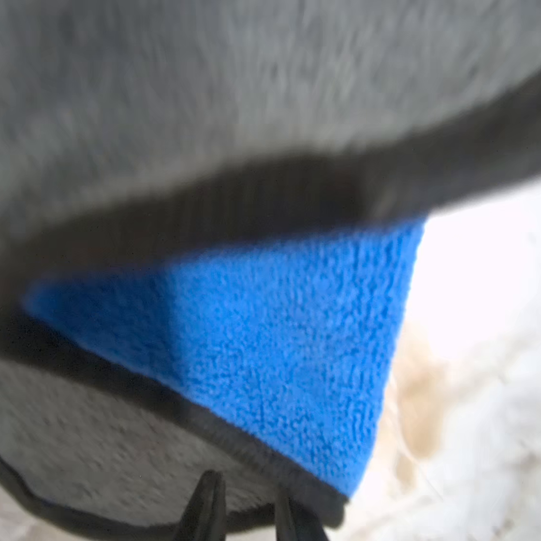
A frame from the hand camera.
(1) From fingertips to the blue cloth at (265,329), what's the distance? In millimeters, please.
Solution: 46 mm
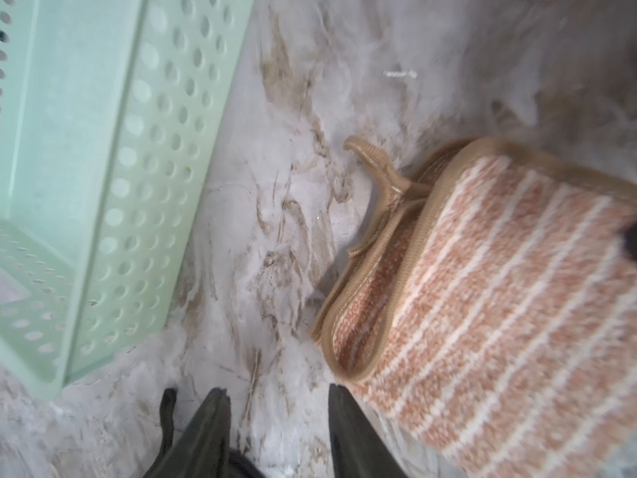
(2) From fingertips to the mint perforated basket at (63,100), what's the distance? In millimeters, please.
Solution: 280 mm
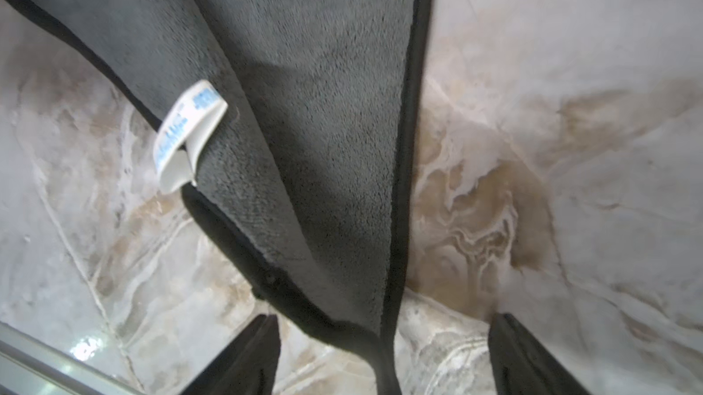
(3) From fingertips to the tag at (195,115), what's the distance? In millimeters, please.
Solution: 99 mm
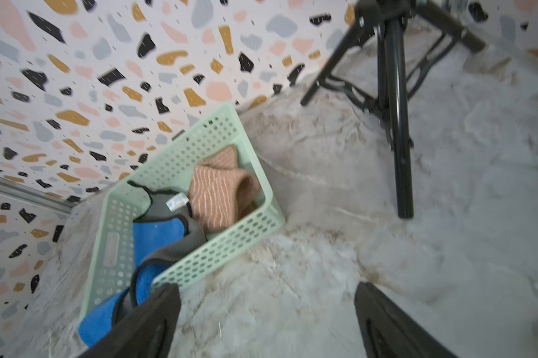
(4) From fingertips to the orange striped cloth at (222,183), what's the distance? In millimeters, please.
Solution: 264 mm
